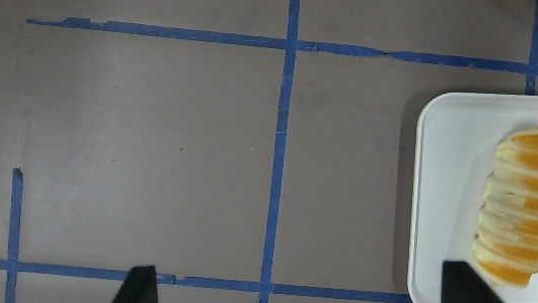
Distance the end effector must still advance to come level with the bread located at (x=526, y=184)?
~26cm

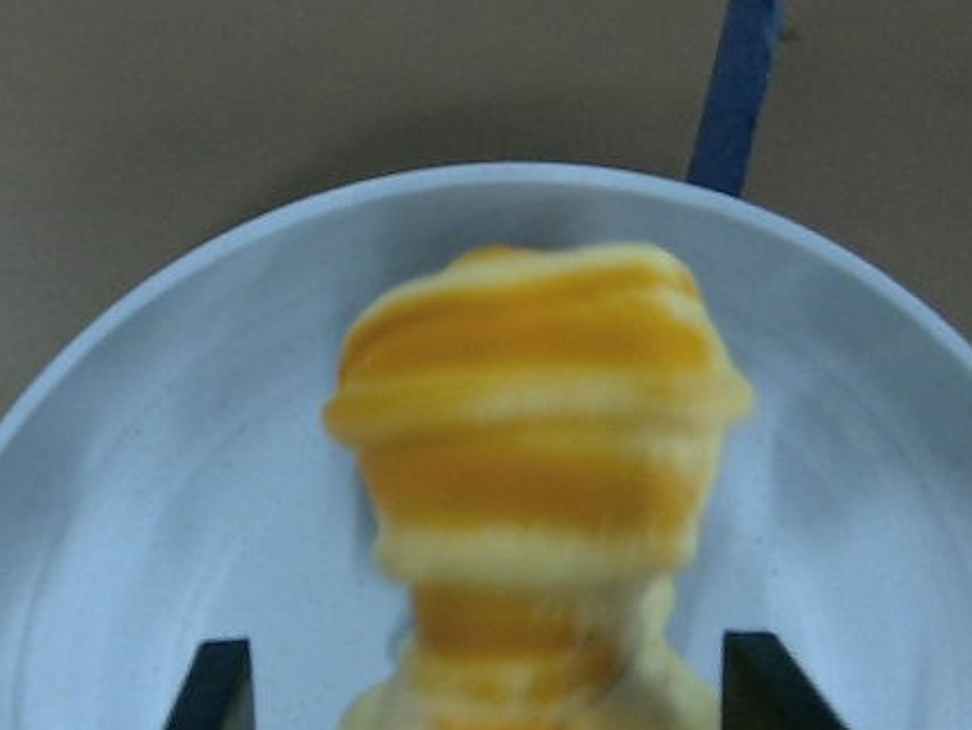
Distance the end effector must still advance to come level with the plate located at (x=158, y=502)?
~3cm

